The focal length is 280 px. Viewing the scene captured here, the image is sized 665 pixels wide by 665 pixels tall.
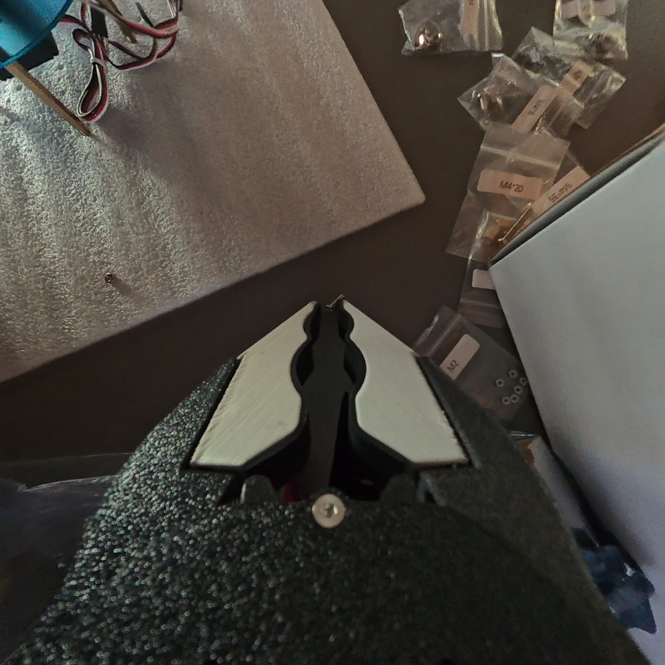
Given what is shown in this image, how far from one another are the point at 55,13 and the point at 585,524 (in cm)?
33.2

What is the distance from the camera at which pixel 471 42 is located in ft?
0.55

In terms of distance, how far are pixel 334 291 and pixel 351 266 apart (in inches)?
0.69

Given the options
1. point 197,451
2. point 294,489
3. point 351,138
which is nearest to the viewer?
point 197,451

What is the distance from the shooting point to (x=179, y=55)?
0.18m

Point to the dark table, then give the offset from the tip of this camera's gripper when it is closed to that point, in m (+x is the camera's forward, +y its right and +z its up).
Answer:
(233, 324), offset (0.003, -0.054, -0.010)

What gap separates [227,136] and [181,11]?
0.325ft

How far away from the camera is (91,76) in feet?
0.57

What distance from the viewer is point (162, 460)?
0.209ft

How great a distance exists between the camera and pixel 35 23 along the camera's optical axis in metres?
0.13

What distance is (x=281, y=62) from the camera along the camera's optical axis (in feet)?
0.57

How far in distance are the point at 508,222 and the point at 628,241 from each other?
0.08 meters

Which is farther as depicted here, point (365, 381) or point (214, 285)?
point (214, 285)

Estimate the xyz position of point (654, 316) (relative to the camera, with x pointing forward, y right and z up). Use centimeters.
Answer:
(7.8, 8.9, 0.4)

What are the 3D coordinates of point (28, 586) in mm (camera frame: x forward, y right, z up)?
(140, -153, -127)

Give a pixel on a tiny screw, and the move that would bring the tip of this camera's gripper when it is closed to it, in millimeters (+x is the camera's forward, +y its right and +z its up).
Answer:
(109,277), offset (9, -128, 16)

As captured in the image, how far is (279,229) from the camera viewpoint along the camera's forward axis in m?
0.16

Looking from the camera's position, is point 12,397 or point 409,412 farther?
point 12,397

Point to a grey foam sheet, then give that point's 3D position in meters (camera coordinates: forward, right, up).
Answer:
[197, 162], at (0.169, -0.081, 0.103)

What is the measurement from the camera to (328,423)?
5.70 inches
